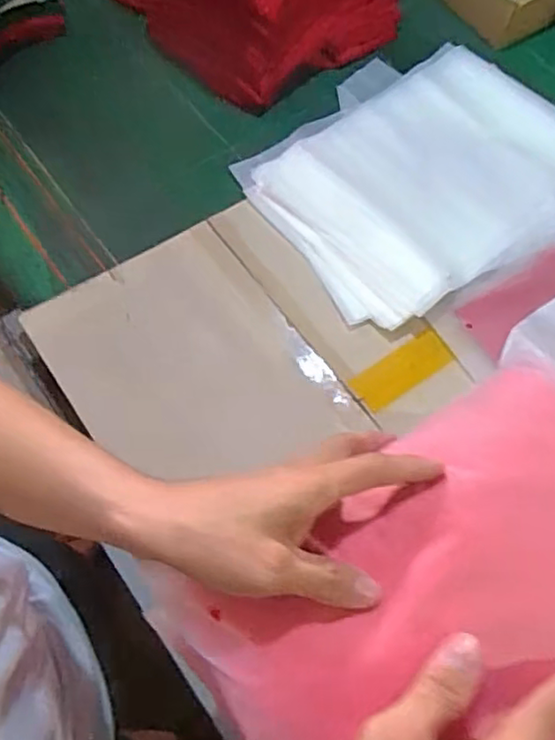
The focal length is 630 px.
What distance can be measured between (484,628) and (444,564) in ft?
0.113

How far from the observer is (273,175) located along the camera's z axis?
0.806 m

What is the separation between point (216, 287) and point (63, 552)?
1.394 ft

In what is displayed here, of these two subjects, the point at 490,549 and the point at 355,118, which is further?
the point at 355,118

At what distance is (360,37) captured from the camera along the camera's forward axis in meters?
0.918

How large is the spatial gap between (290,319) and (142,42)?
48.8 centimetres

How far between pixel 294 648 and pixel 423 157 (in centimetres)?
65.9

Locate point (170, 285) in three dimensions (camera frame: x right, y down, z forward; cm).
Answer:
(-12.6, -9.8, 73.6)

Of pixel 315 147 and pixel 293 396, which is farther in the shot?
pixel 315 147

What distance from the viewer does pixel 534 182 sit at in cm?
84.6

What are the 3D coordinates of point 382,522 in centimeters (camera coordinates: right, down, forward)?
(5.6, 8.3, 34.4)

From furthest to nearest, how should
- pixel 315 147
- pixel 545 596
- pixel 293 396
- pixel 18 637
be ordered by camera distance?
pixel 315 147
pixel 293 396
pixel 18 637
pixel 545 596

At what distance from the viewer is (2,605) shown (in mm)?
402

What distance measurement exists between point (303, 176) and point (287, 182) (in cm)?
2.1

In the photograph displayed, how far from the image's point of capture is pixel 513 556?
336 mm

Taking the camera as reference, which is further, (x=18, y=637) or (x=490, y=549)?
(x=18, y=637)

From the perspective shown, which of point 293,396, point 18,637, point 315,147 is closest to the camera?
point 18,637

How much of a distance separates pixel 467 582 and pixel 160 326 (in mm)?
496

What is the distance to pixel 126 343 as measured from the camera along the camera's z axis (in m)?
0.730

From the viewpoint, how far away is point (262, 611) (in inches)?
12.72

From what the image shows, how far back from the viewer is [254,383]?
0.736 meters

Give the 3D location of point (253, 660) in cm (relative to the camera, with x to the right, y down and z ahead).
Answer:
(-1.2, 14.6, 31.5)

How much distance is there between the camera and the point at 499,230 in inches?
32.45
